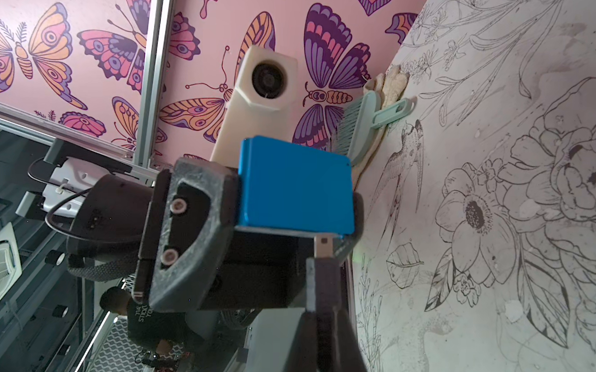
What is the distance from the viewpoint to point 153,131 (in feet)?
2.23

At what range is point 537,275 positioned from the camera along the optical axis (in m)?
0.16

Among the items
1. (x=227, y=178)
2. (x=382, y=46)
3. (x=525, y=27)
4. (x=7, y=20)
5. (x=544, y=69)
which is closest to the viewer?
(x=227, y=178)

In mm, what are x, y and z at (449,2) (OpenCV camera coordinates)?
(190, -214, 343)

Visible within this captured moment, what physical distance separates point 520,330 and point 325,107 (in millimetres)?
522

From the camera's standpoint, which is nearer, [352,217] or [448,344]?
[352,217]

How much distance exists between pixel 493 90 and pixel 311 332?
0.24 m

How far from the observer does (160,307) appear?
138 mm

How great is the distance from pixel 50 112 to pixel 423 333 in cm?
83.6

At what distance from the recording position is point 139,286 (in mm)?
158

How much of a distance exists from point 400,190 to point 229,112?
21.8 cm

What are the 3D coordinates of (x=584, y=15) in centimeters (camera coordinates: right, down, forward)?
(18.7, -10.4, 17.2)

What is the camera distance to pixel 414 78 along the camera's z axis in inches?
14.72

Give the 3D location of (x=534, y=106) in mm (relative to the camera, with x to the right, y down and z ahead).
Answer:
(165, -51, 191)

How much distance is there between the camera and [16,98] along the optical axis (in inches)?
27.18

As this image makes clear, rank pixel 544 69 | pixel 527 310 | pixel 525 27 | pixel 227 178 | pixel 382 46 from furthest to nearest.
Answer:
pixel 382 46, pixel 525 27, pixel 544 69, pixel 527 310, pixel 227 178

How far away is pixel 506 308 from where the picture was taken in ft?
0.58

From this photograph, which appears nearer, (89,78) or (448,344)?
(448,344)

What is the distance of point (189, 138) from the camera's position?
713mm

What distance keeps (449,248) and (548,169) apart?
0.09 metres

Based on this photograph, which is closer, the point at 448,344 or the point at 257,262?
the point at 257,262

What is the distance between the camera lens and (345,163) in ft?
0.36

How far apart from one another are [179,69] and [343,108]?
34.0cm
